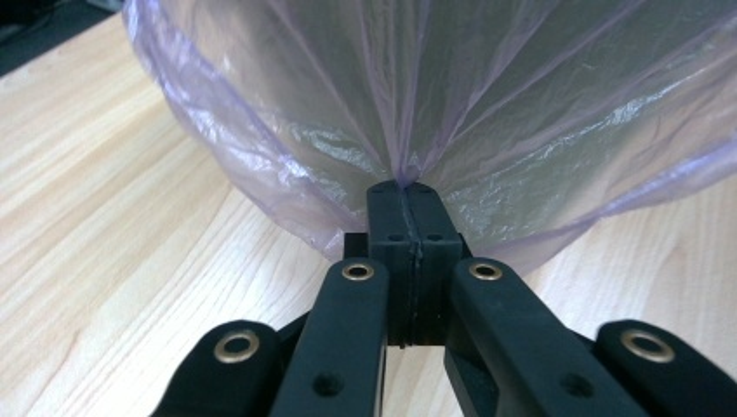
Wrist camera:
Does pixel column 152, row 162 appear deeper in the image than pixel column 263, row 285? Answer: Yep
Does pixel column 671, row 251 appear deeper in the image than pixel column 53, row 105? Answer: Nope
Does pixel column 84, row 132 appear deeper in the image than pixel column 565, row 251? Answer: Yep
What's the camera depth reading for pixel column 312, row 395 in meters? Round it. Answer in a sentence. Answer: The z-distance from the camera to pixel column 312, row 395 is 0.05 m.
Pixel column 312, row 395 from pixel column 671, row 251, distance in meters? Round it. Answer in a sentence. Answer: The straight-line distance between pixel column 312, row 395 and pixel column 671, row 251 is 0.22 m.
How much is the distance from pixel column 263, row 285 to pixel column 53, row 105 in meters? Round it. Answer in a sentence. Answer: From pixel column 263, row 285 to pixel column 53, row 105 it is 0.24 m.
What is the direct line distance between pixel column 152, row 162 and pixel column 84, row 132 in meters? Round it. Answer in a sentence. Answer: The distance of pixel column 152, row 162 from pixel column 84, row 132 is about 0.07 m.
